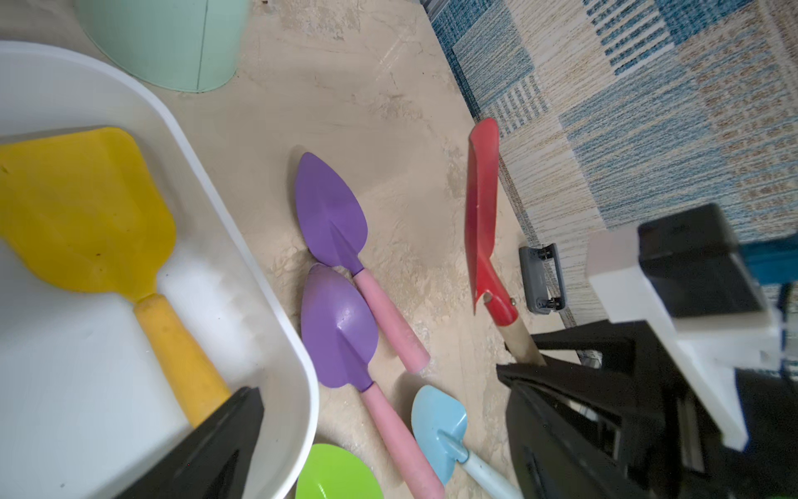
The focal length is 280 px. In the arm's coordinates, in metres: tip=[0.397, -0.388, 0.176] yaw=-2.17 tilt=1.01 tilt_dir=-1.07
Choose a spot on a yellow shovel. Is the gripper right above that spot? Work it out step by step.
Yellow shovel: pixel (87, 224)
Spot straight below the gripper: (283, 382)
Gap right in the image ~ -0.119 m
Gap up in the image ~ 0.081 m
Image right, in the arm's axes = (cos(yaw), sin(yaw)) = (cos(-2.17), sin(-2.17)) = (-0.564, -0.826)
Image up, in the arm's axes = (-sin(yaw), cos(yaw)) = (0.826, -0.564)
Move = gap right * image right + gap up * image up = -0.119 * (-0.564, -0.826) + 0.081 * (0.826, -0.564) = (0.134, 0.053) m
Goal = tip + move = (0.397, -0.388) + (0.134, 0.053) = (0.531, -0.335) m
Length of the move = sqrt(0.134**2 + 0.053**2) = 0.144 m
Lined up (within 0.02 m)? 0.144 >= 0.02, so no
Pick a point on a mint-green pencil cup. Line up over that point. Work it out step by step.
Mint-green pencil cup: pixel (173, 42)
Spot straight below the gripper: (283, 382)
Gap right in the image ~ -0.105 m
Gap up in the image ~ 0.200 m
Image right, in the arm's axes = (cos(yaw), sin(yaw)) = (cos(-2.17), sin(-2.17)) = (-0.564, -0.826)
Image up, in the arm's axes = (-sin(yaw), cos(yaw)) = (0.826, -0.564)
Move = gap right * image right + gap up * image up = -0.105 * (-0.564, -0.826) + 0.200 * (0.826, -0.564) = (0.224, -0.026) m
Goal = tip + move = (0.397, -0.388) + (0.224, -0.026) = (0.621, -0.414) m
Length of the move = sqrt(0.224**2 + (-0.026)**2) = 0.226 m
Lined up before the move (within 0.02 m)? 0.226 >= 0.02, so no
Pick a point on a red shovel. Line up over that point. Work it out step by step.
Red shovel: pixel (516, 345)
Spot straight below the gripper: (283, 382)
Gap right in the image ~ 0.116 m
Gap up in the image ~ 0.020 m
Image right, in the arm's axes = (cos(yaw), sin(yaw)) = (cos(-2.17), sin(-2.17)) = (-0.564, -0.826)
Image up, in the arm's axes = (-sin(yaw), cos(yaw)) = (0.826, -0.564)
Move = gap right * image right + gap up * image up = 0.116 * (-0.564, -0.826) + 0.020 * (0.826, -0.564) = (-0.049, -0.107) m
Goal = tip + move = (0.397, -0.388) + (-0.049, -0.107) = (0.348, -0.495) m
Length of the move = sqrt((-0.049)**2 + (-0.107)**2) = 0.118 m
Lined up before the move (within 0.02 m)? 0.118 >= 0.02, so no
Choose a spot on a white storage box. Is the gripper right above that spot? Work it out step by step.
White storage box: pixel (92, 420)
Spot straight below the gripper: (283, 382)
Gap right in the image ~ -0.091 m
Gap up in the image ~ -0.016 m
Image right, in the arm's axes = (cos(yaw), sin(yaw)) = (cos(-2.17), sin(-2.17)) = (-0.564, -0.826)
Image up, in the arm's axes = (-sin(yaw), cos(yaw)) = (0.826, -0.564)
Move = gap right * image right + gap up * image up = -0.091 * (-0.564, -0.826) + (-0.016) * (0.826, -0.564) = (0.038, 0.084) m
Goal = tip + move = (0.397, -0.388) + (0.038, 0.084) = (0.435, -0.304) m
Length of the move = sqrt(0.038**2 + 0.084**2) = 0.092 m
Lined up (within 0.02 m)? 0.092 >= 0.02, so no
